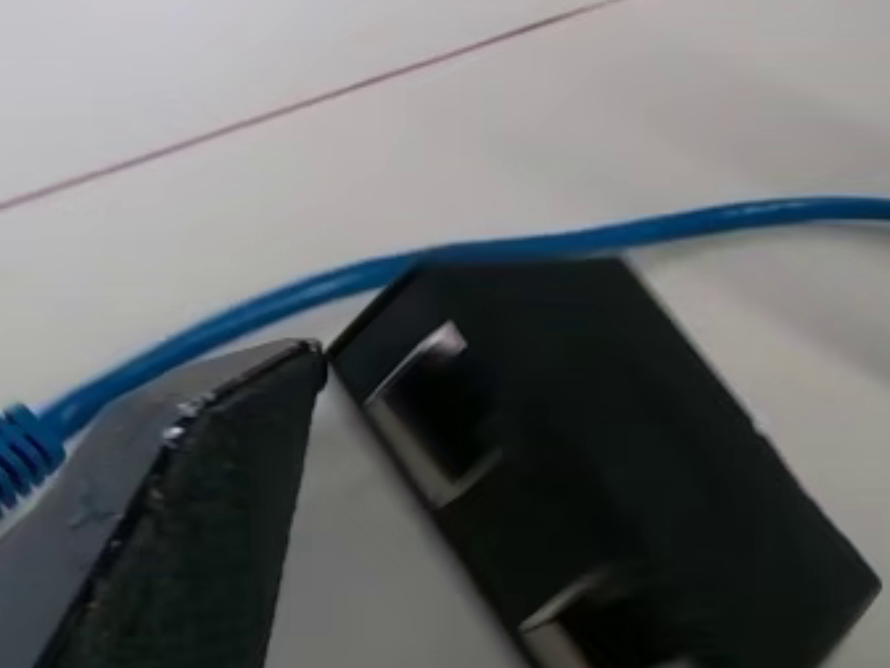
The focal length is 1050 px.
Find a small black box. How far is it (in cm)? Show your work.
Location: (600, 521)
Edges: (476, 588), (733, 398)
Size in pixels = √((733 − 476)² + (588 − 398)²) = 320 px
Real size ≈ 3.4 cm
Depth = focal length × real size ÷ size in pixels = 1050 × 3.4 ÷ 320 = 11.2 cm
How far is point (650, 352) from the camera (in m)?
0.115
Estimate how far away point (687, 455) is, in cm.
10.9
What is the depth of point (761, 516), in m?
0.107
